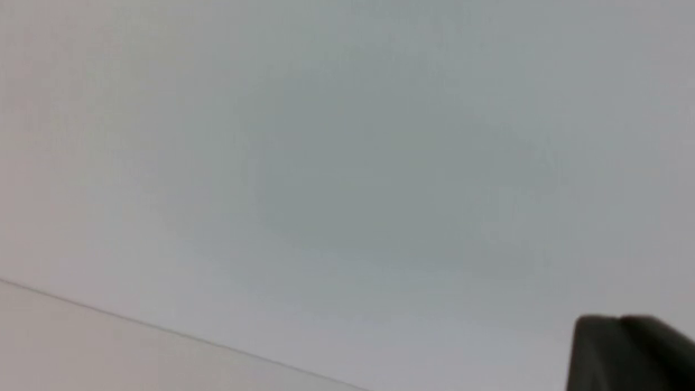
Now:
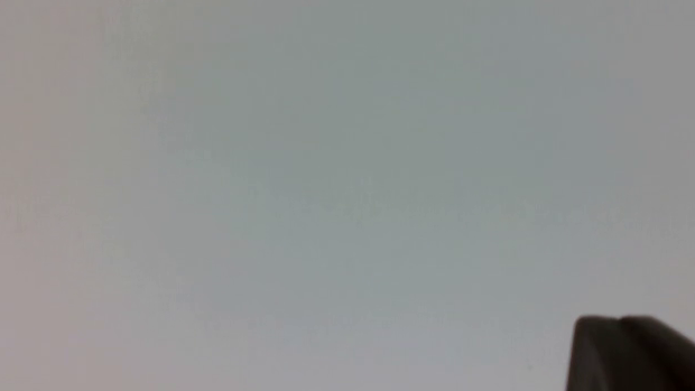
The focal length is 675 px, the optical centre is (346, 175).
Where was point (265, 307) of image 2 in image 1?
[312, 286]
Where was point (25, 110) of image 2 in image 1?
[23, 9]
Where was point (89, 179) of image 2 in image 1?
[106, 107]
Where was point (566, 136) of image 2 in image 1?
out of view
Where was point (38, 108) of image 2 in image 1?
[40, 10]
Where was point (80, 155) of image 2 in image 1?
[94, 77]
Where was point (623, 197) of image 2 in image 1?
out of view
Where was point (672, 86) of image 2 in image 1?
out of view
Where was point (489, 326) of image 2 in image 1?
hidden
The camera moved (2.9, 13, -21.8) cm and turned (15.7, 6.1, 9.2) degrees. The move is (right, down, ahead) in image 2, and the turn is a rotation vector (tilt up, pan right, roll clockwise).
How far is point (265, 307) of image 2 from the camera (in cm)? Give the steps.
Match in image 1: (312, 286)
Lens distortion: small
Corrected for the turn = (312, 286) rotated by (-15.7, -6.1, -9.2) degrees = (269, 503)
Shift in y = 503 - 307 = 196 px
Pixels from centre = 503 - 175 = 328 px
Depth = (focal length · move down - pixels from centre · move ahead) / shift = (675 · 13 - 328 · (-21.8)) / 196 = (8775 - (-7150.4)) / 196 = 15925.4 / 196 = 81.3 cm
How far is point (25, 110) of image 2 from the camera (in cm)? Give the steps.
Match in image 1: (23, 9)
Lens distortion: small
Corrected for the turn = (23, 9) rotated by (-15.7, -6.1, -9.2) degrees = (-72, 254)
Shift in y = 254 - 110 = 144 px
Pixels from centre = 254 - 175 = 79 px
Depth = (focal length · move down - pixels from centre · move ahead) / shift = (675 · 13 - 79 · (-21.8)) / 144 = (8775 - (-1722.2)) / 144 = 10497.2 / 144 = 72.9 cm
